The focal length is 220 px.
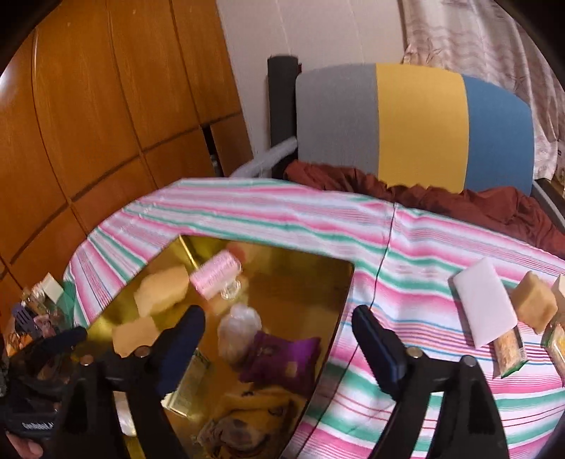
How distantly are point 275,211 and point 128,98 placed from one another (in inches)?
33.95

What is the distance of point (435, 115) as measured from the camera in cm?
53.1

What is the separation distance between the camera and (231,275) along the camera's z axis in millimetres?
273

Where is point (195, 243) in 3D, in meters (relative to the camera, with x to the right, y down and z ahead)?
(-0.131, -0.004, 0.328)

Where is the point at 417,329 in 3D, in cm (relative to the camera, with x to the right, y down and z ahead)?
(14.7, 8.7, 18.1)

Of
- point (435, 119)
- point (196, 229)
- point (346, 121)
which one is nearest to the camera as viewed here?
point (196, 229)

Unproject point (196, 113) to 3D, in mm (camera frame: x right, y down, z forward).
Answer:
(-427, -708, 937)

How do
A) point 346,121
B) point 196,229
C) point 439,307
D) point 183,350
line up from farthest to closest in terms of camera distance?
point 346,121
point 196,229
point 439,307
point 183,350

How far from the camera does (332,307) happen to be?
231 mm

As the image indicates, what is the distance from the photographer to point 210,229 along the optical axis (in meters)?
0.418

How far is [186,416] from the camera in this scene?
0.154 meters

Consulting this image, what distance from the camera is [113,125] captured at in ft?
1.925

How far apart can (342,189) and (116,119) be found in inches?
35.59

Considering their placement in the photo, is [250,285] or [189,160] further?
[189,160]

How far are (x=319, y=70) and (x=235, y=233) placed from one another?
2.815 ft

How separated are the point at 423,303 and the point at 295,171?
0.420 meters

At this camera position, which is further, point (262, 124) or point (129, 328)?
point (262, 124)

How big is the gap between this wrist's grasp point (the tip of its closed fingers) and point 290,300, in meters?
0.126

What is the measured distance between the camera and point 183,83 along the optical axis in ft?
2.603

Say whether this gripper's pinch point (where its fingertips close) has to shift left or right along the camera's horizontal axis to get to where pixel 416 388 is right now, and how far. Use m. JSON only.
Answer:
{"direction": "right", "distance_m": 0.045}

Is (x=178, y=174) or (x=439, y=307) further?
(x=178, y=174)

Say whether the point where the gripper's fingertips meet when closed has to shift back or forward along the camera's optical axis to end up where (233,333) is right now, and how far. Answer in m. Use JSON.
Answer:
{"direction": "forward", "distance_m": 0.065}

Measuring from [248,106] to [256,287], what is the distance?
1.334 meters

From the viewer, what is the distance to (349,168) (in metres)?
0.505

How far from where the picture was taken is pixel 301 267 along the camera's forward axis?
0.252 meters

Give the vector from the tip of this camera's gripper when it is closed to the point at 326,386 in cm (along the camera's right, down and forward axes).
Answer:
(4.3, 8.8, 3.2)

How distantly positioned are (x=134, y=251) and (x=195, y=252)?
0.685ft
